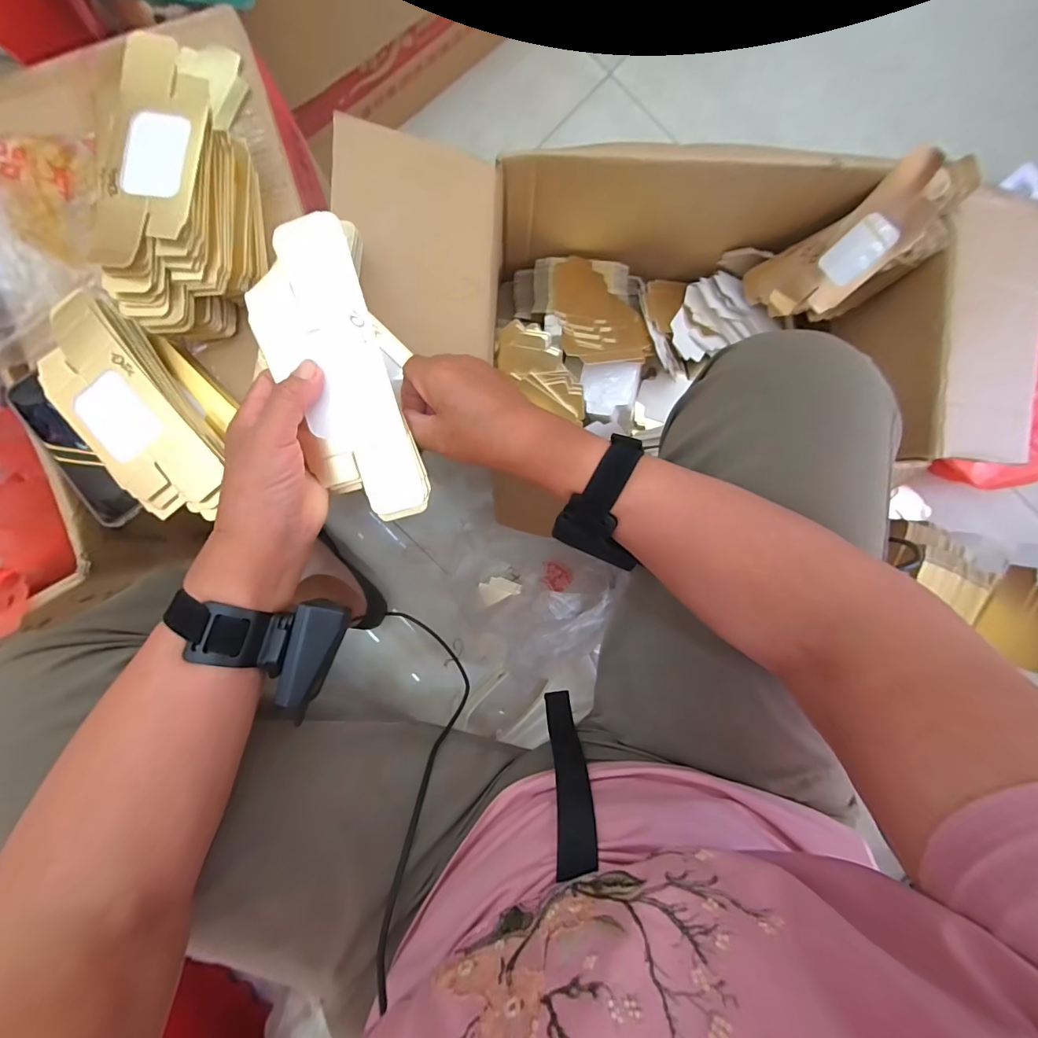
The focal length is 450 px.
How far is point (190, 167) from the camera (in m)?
0.366
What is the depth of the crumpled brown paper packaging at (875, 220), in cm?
56.7
